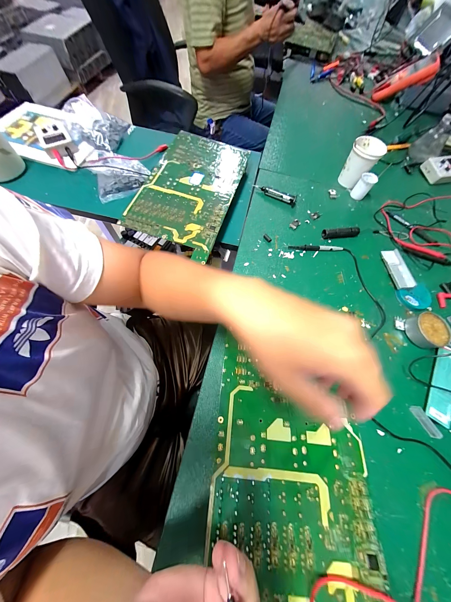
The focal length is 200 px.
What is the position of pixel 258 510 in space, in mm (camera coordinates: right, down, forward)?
(38, 243, 237)

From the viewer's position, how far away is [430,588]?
0.851 feet

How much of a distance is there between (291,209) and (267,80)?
6.331 ft

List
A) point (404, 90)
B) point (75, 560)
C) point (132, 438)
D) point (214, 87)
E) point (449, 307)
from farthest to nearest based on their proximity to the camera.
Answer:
point (214, 87) > point (404, 90) > point (449, 307) > point (132, 438) > point (75, 560)

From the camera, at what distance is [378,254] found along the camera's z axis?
458mm

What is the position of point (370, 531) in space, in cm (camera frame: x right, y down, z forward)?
(16.6, 26.4, 23.3)

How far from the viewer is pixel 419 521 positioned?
284 millimetres

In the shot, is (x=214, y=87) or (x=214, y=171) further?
(x=214, y=87)

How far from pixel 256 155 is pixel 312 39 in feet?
2.775

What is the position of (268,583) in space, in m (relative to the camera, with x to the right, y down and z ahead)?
(0.044, 0.290, 0.209)

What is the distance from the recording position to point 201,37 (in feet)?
2.661

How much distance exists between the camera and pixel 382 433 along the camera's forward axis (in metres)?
0.322

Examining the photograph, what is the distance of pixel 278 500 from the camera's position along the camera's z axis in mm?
242

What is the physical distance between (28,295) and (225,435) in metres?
0.272

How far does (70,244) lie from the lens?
0.219 m

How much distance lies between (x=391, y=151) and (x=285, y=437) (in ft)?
2.797

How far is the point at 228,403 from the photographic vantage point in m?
0.289

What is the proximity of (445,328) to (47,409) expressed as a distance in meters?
0.618

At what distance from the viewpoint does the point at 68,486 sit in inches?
9.59

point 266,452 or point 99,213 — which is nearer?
point 266,452

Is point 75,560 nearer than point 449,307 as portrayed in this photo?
Yes

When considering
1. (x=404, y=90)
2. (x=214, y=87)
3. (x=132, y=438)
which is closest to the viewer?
(x=132, y=438)

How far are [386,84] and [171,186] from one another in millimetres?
893
